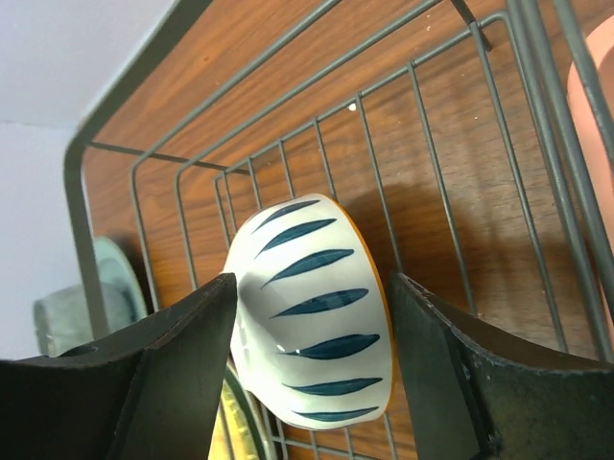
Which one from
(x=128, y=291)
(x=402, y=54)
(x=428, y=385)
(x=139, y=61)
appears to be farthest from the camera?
(x=128, y=291)

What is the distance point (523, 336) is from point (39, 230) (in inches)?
23.42

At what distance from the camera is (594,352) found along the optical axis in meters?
0.150

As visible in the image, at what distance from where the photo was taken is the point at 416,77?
0.190 m

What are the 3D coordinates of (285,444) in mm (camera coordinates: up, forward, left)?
(-152, 274, 21)

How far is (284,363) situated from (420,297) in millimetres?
54

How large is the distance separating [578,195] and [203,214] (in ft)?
0.920

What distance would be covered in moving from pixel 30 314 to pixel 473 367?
23.52 inches

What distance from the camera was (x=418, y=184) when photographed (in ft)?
0.642

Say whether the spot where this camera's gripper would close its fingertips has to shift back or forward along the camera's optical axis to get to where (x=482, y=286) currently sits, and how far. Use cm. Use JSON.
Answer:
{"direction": "forward", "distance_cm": 3.0}

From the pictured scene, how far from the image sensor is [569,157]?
5.14 inches

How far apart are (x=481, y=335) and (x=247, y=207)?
233 millimetres

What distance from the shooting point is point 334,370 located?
129mm

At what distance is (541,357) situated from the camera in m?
0.066

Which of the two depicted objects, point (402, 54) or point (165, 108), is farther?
point (165, 108)

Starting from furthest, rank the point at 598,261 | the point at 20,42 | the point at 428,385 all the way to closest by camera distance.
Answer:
the point at 20,42
the point at 598,261
the point at 428,385

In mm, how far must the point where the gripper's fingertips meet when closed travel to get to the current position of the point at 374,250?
78

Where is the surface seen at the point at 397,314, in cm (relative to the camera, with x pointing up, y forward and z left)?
(-2.8, 13.3, -2.9)

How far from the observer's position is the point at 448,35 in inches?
7.02

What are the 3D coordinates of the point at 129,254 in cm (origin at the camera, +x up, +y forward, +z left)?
(-2.3, 45.8, 22.7)

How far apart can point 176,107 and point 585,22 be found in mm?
315

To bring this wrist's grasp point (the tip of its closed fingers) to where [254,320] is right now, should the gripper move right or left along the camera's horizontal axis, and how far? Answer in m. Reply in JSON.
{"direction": "left", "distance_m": 0.021}

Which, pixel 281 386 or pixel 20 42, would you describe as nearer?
pixel 281 386

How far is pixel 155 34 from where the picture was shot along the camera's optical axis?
13.7cm

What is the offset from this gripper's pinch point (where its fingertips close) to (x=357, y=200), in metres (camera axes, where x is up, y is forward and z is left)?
(0.039, 0.074, -0.027)

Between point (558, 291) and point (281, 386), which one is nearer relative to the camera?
point (281, 386)

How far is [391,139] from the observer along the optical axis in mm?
204
